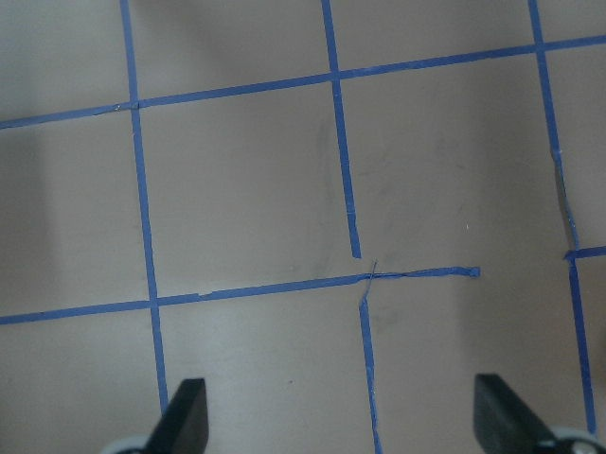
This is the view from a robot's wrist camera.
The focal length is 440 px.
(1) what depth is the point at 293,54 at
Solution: 0.519 m
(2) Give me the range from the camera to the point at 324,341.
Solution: 0.502 m
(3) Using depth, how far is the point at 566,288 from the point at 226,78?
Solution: 0.457 m
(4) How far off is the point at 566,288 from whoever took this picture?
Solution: 0.488 m
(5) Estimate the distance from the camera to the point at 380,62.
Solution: 0.513 m
